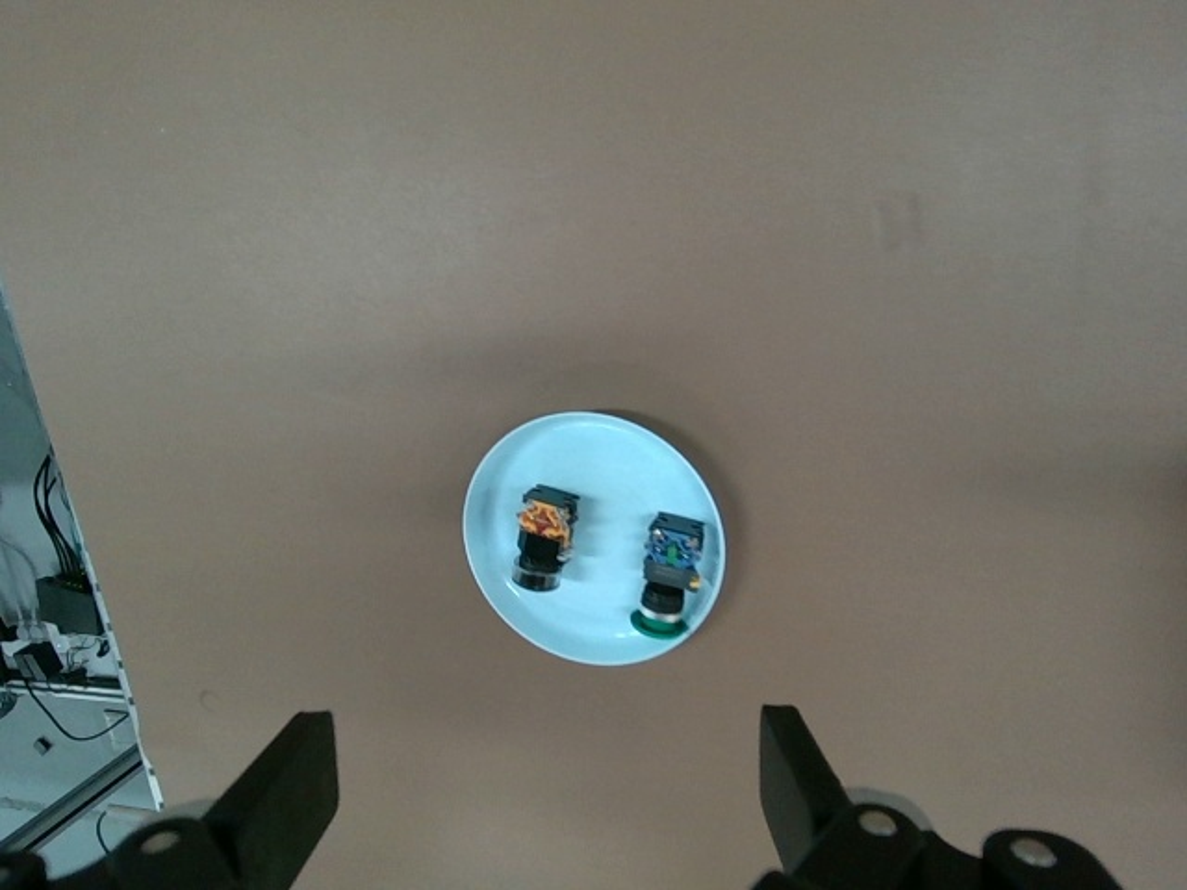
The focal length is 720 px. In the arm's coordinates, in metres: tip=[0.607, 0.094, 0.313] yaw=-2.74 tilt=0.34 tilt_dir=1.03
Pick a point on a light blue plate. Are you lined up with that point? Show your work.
Light blue plate: at (627, 477)
Spot straight below the gripper: (721, 410)
Error right in the image ≈ -0.062 m
Error up in the image ≈ -0.048 m
Image right, in the arm's axes = (cos(yaw), sin(yaw)) = (cos(-2.74), sin(-2.74)) = (-0.920, -0.391)
Image up, in the arm's axes = (-sin(yaw), cos(yaw)) = (0.391, -0.920)
Move = error right * image right + error up * image up = -0.062 * (-0.920, -0.391) + (-0.048) * (0.391, -0.920) = (0.038, 0.068) m
New position = tip + move = (0.607, 0.094) + (0.038, 0.068) = (0.645, 0.162) m
Length of the move = sqrt(0.038^2 + 0.068^2) = 0.078 m
Lined up (within 0.02 m)? 0.078 >= 0.02, so no
